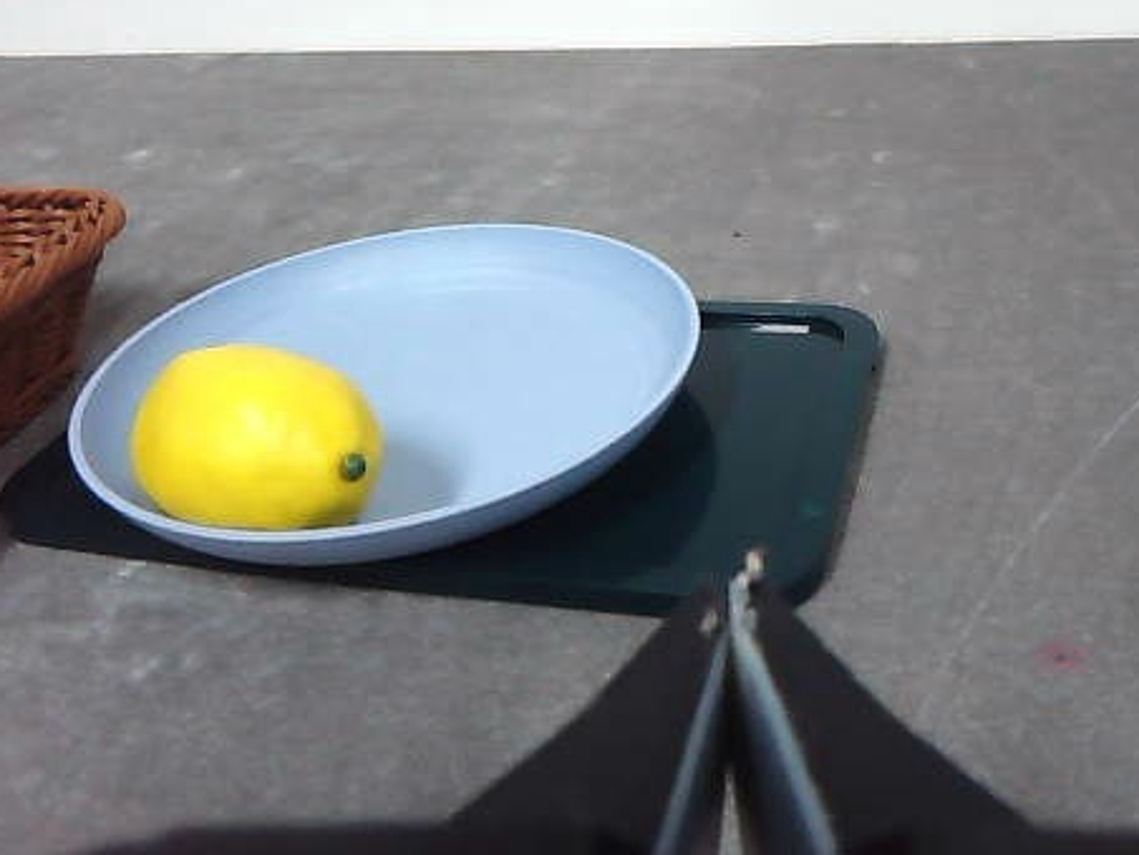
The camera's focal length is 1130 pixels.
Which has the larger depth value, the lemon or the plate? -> The plate
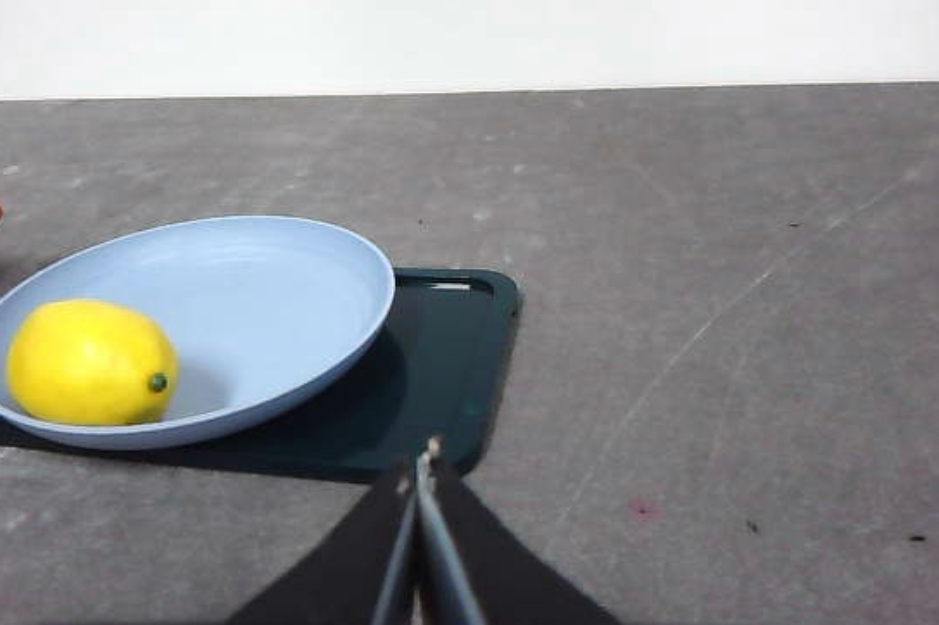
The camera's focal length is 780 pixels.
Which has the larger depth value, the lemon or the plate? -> The plate
